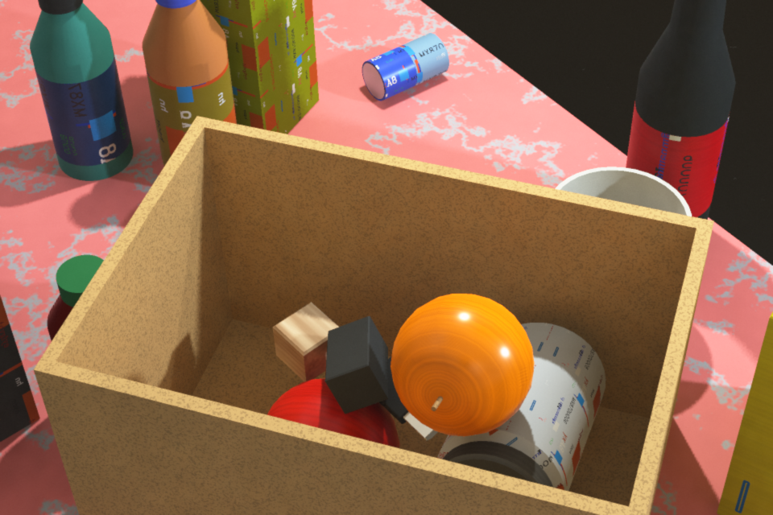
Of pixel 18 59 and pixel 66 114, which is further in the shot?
pixel 18 59

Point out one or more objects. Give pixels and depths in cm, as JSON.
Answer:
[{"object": "battery", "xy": [405, 66], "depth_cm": 106.7}]

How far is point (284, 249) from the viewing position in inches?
33.75

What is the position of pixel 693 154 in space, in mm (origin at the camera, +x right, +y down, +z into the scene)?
(195, -66, 883)

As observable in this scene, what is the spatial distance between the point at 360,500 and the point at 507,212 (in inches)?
7.65

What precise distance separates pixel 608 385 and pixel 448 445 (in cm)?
15.6

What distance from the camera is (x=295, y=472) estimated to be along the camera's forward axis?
2.197 feet

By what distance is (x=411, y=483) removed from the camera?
2.115 ft

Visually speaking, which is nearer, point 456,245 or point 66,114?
point 456,245

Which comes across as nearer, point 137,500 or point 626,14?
point 137,500

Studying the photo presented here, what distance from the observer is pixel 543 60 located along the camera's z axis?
2.408 meters

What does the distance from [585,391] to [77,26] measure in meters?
0.429

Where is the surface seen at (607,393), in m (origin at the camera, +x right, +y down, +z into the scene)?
(0.136, 0.084, 0.856)

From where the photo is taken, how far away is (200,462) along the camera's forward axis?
690 mm

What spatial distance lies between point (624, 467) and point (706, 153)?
20.9 centimetres

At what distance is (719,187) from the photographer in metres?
2.178

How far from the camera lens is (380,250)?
0.830m

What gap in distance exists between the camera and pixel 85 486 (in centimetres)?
74.5
